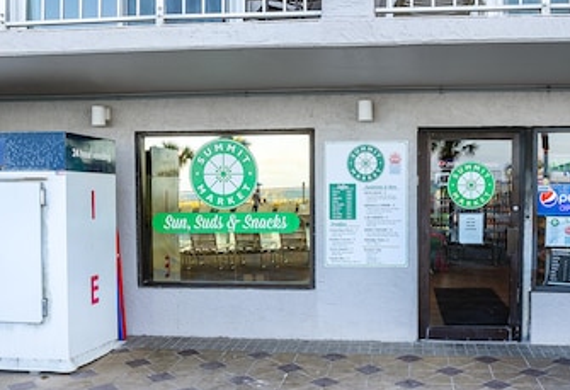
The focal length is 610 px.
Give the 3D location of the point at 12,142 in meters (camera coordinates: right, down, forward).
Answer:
(-2.51, -0.51, 6.10)

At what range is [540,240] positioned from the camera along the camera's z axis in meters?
6.28

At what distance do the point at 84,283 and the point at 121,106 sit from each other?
202cm

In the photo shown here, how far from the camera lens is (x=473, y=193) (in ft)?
21.0

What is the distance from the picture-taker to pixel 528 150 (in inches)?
245

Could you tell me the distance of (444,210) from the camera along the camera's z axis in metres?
6.46

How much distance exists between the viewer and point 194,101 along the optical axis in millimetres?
6932

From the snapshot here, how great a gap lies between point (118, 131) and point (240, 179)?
4.91ft

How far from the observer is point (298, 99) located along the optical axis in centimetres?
665

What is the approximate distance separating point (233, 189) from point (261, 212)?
0.40 metres

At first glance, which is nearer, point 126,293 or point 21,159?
point 21,159

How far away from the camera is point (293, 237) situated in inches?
271

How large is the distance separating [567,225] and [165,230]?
4444mm

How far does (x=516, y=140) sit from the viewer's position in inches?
246

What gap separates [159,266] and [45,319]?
4.82 feet

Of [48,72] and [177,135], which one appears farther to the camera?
[177,135]

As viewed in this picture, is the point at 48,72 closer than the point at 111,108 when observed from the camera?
Yes

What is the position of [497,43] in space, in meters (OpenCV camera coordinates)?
(1.55, -1.11, 4.25)

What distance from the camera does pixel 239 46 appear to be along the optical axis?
4659 millimetres

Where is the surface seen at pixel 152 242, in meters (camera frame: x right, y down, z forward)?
(-1.48, 0.52, 7.30)

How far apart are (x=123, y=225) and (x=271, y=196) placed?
5.67ft
